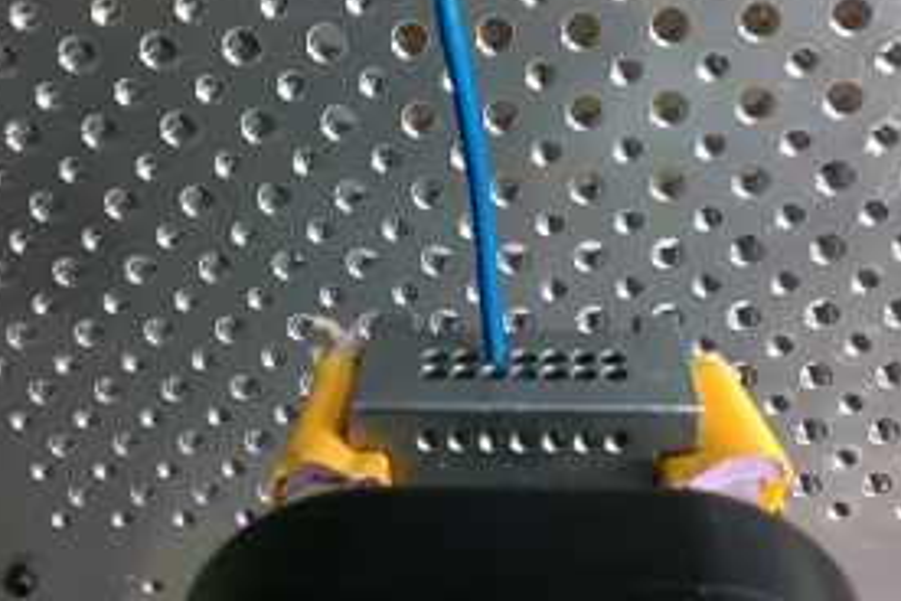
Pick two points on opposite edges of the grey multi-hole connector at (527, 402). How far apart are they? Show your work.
Actual size ≈ 4.3 cm
Edges: (354, 400), (696, 404)
Size in pixels = √((696 - 354)² + (404 - 400)²) = 342 px
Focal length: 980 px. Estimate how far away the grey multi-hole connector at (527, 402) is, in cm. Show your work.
Distance = focal length × actual size / size in pixels = 980 × 4.3 / 342 = 12.3 cm
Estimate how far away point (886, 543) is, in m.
0.299
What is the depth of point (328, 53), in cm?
23.4
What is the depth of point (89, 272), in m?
0.266
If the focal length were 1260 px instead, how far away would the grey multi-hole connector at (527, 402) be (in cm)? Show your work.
Distance = focal length × actual size / size in pixels = 1260 × 4.3 / 342 = 15.8 cm
